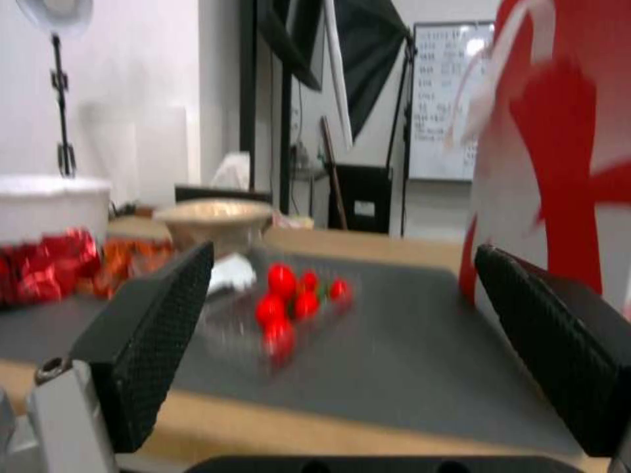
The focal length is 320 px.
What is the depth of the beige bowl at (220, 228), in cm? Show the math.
Real size ≈ 15.5 cm
Edges: (168, 228), (263, 228)
Size in pixels = 263 - 168 = 95 px
Distance = focal length * real size / size in pixels = 320 * 15.5 / 95 = 52.2 cm
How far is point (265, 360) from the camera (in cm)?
28.1
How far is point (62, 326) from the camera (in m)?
0.365
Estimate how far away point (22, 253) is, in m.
0.389
